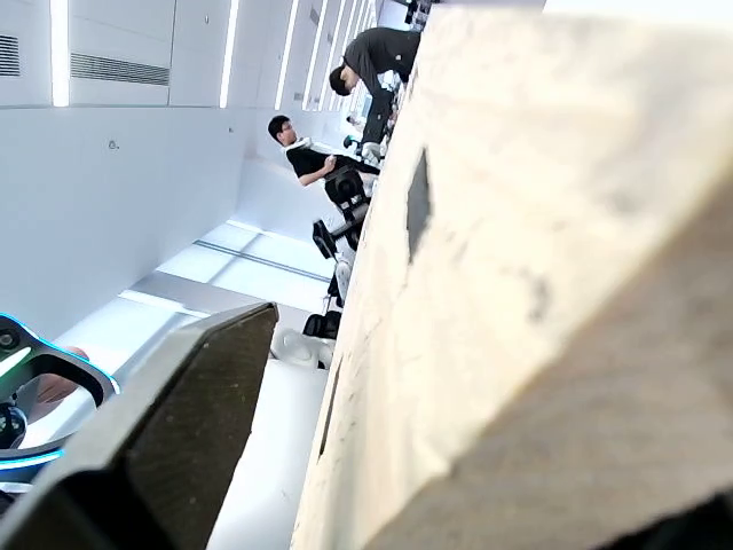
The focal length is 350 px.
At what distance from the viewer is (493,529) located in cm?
4.3

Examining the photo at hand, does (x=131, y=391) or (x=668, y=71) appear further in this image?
(x=131, y=391)

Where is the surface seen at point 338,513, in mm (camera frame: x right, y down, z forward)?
(-8, 41, 64)

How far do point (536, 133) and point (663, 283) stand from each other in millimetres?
28

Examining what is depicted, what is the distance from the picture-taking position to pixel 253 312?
88 millimetres

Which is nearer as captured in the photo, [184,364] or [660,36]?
[660,36]

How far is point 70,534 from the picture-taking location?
0.05 metres

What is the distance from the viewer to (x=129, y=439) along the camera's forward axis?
0.05 m

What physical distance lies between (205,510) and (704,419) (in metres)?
0.09

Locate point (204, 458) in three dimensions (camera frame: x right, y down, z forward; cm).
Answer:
(-3.5, 3.3, 6.8)

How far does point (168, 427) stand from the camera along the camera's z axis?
2.30 inches

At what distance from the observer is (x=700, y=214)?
0.119 ft

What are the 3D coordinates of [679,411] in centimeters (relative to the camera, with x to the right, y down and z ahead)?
(3.4, 1.4, 4.0)

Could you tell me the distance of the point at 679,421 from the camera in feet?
0.14

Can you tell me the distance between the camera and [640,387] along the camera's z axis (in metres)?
0.04

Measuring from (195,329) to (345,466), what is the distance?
0.135 feet

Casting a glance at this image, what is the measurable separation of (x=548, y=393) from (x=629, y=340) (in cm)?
1.1

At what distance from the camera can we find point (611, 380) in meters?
0.04

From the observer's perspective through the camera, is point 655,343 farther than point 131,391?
No

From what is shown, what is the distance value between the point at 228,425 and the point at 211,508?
0.02 m
